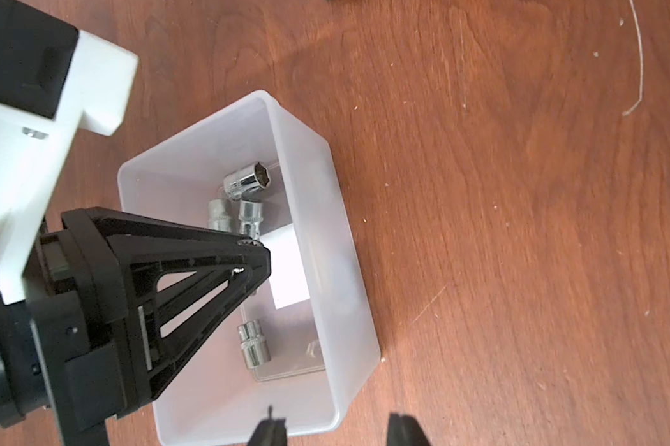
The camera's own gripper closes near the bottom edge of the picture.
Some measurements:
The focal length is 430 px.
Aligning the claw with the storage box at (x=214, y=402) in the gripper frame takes 7.4 centimetres to the left and 12.2 centimetres down.
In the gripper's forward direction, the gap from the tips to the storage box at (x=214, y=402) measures 11.2 centimetres.
